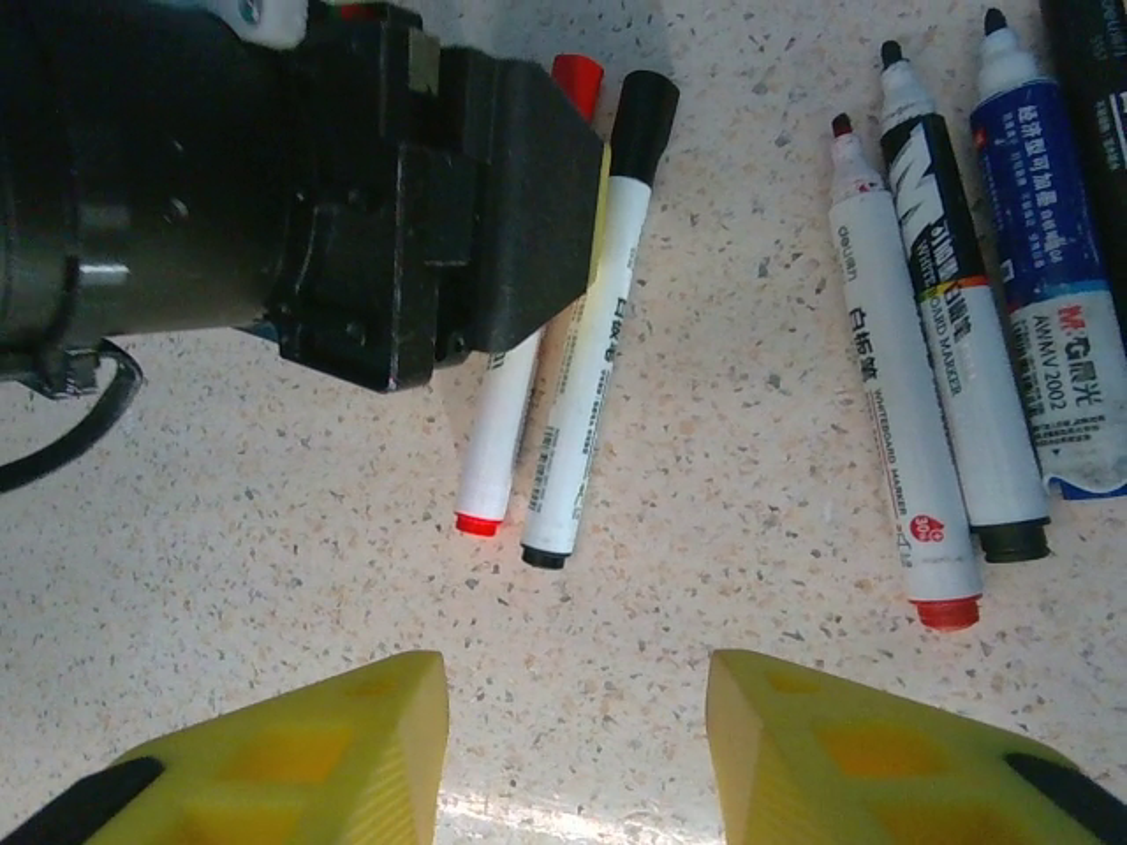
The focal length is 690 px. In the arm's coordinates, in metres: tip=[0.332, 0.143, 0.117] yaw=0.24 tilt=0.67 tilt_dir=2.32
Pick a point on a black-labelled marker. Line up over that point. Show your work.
Black-labelled marker: at (647, 106)
Where the gripper would land: (711, 594)
Gap right in the image: about -0.011 m
Gap up in the image: about 0.136 m
Image right, in the arm's axes = (cos(yaw), sin(yaw)) = (cos(0.24), sin(0.24)) = (0.971, 0.238)
Image up, in the arm's axes = (-sin(yaw), cos(yaw)) = (-0.238, 0.971)
Move = gap right * image right + gap up * image up = -0.011 * (0.971, 0.238) + 0.136 * (-0.238, 0.971) = (-0.043, 0.129) m
New position = tip + move = (0.332, 0.143) + (-0.043, 0.129) = (0.289, 0.272) m
Distance to move = sqrt((-0.043)^2 + 0.129^2) = 0.136 m
Lined up before moving (within 0.02 m)? 0.136 >= 0.02, so no
